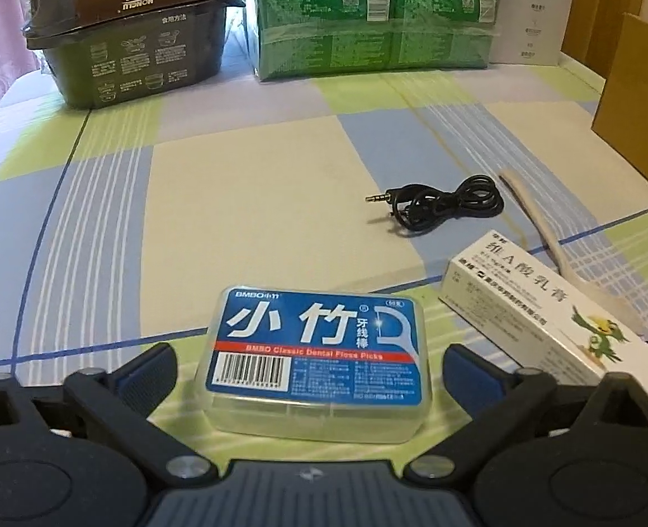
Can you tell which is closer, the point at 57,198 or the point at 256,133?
the point at 57,198

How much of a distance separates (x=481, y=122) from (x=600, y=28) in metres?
0.70

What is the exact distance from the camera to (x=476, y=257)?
19.0cm

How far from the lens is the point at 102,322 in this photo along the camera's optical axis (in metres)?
0.18

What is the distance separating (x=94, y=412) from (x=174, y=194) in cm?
19.6

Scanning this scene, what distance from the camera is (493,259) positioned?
18.9 cm

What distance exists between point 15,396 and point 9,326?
14.2cm

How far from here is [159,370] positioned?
0.412 feet

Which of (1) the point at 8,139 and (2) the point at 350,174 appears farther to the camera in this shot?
(1) the point at 8,139

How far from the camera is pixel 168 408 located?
0.518 feet

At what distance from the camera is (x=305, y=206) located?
245mm

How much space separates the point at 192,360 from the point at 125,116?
25.1cm

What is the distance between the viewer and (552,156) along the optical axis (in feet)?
0.98

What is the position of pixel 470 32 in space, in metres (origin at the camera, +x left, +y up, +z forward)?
(-0.157, 0.241, 0.373)

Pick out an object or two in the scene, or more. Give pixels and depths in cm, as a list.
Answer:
- floss pick box (317, 362): 14.5 cm

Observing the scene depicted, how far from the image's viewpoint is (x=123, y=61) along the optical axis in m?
0.30

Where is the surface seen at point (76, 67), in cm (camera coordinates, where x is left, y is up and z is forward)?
(21.4, 16.8, 28.7)

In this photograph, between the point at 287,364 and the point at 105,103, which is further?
the point at 105,103
